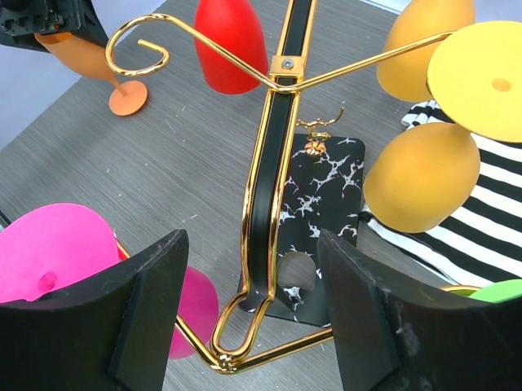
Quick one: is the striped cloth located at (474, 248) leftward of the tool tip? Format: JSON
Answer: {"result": false}
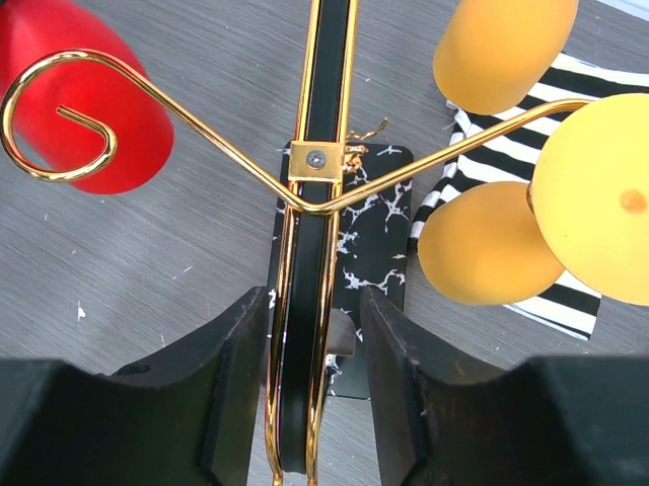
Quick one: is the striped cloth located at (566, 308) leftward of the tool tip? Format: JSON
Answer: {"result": false}
